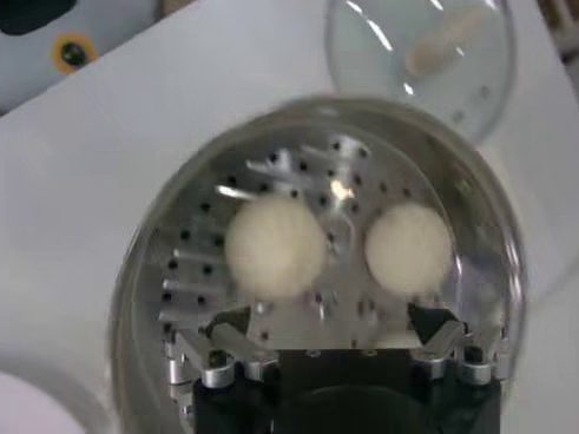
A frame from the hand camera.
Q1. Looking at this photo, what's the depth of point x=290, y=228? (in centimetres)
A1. 26.5cm.

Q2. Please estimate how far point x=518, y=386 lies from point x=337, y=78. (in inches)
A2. 18.6in.

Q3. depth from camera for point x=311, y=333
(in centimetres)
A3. 32.0cm.

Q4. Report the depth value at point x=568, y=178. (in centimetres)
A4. 58.1cm.

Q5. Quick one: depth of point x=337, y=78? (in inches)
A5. 18.4in.

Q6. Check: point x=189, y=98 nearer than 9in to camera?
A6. No.

